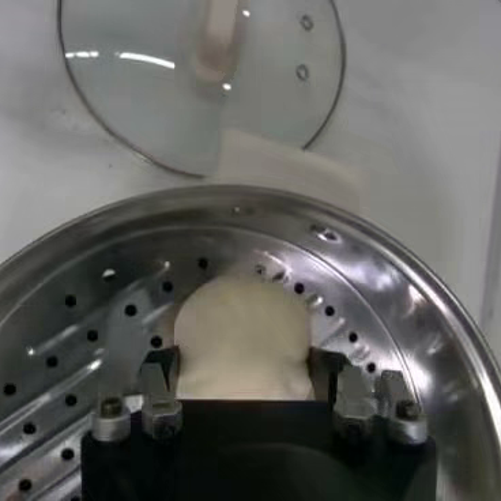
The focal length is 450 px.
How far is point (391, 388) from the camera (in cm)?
16.6
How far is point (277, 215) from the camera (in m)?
0.216
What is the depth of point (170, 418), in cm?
14.5
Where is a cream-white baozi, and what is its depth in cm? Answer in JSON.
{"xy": [244, 328], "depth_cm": 22.7}
